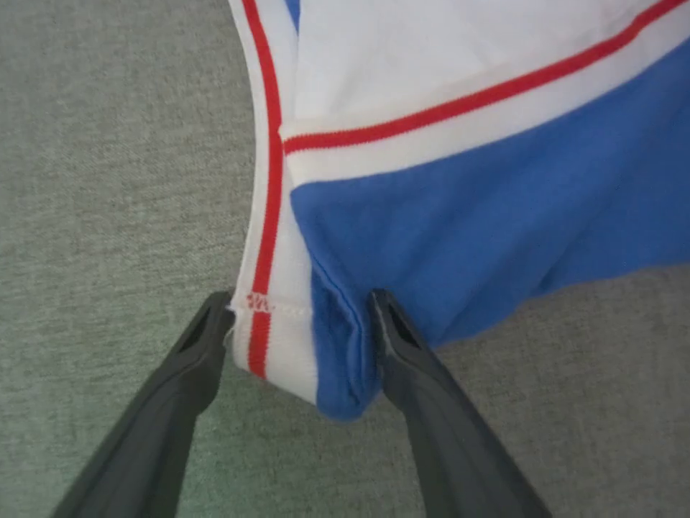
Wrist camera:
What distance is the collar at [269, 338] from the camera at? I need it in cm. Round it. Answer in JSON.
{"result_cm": 10}
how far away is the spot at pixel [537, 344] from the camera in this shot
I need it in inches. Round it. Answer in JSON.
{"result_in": 4}
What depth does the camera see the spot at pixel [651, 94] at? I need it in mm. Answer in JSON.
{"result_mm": 116}
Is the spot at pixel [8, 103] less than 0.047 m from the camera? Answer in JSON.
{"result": false}
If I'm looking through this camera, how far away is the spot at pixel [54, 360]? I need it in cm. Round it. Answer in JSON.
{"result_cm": 10}
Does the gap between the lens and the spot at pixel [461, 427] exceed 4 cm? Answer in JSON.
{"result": true}
